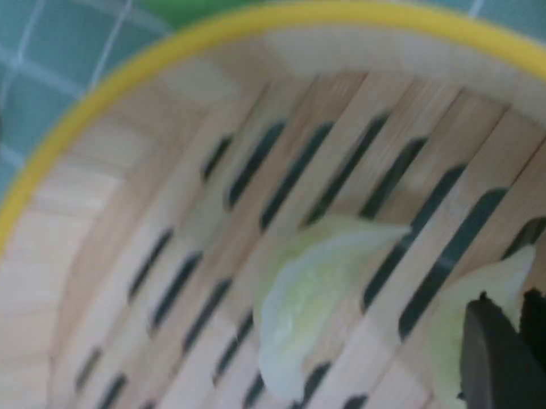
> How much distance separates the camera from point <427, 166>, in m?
0.155 m
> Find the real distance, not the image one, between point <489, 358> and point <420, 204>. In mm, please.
74 mm
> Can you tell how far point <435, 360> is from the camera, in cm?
14.5 cm
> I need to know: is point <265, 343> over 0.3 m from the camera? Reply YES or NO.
NO
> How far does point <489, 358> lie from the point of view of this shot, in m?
0.085 m
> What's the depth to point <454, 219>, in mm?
150 mm
